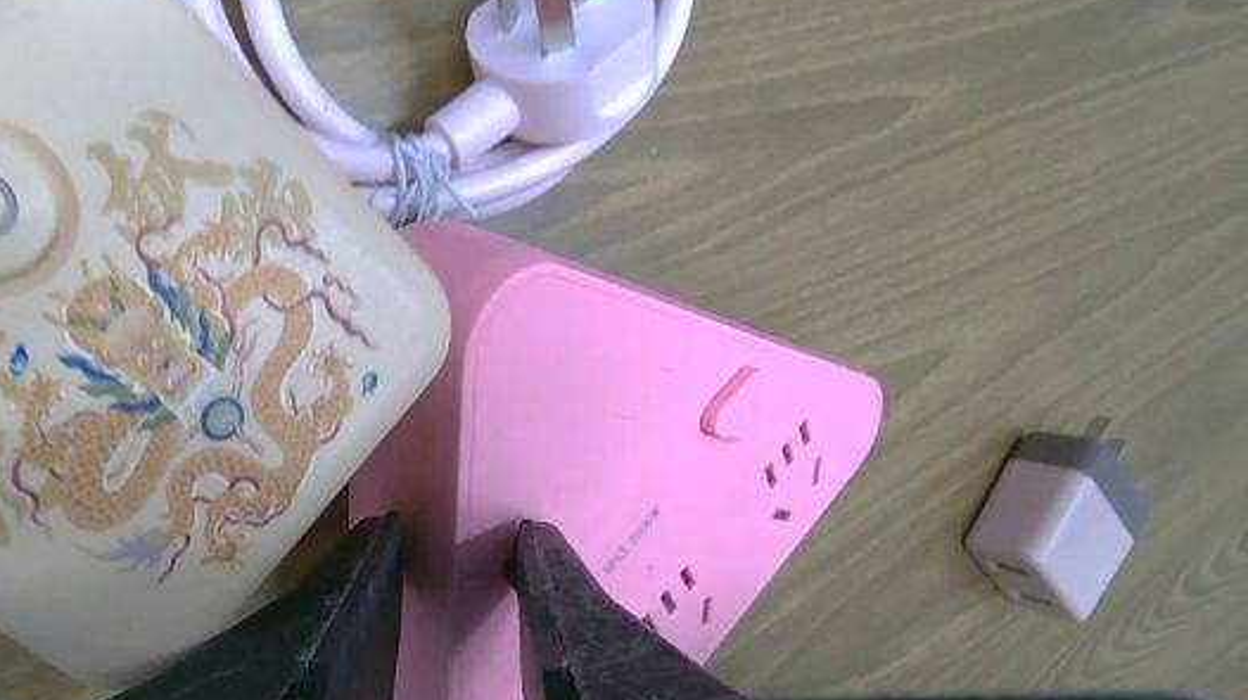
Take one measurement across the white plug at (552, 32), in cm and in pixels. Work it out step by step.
Physical size ≈ 3.7 cm
Edge pixels: (479, 5), (655, 70)
Size in pixels = √((655 - 479)² + (70 - 5)²) = 188 px
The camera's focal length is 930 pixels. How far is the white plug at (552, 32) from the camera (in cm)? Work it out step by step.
Distance = focal length · physical size / size in pixels = 930 · 3.7 / 188 = 18.3 cm
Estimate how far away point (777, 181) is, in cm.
23.7
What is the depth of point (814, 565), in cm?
25.8
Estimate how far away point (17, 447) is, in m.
0.083
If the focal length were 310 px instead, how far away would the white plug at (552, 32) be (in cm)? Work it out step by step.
Distance = focal length · physical size / size in pixels = 310 · 3.7 / 188 = 6.1 cm
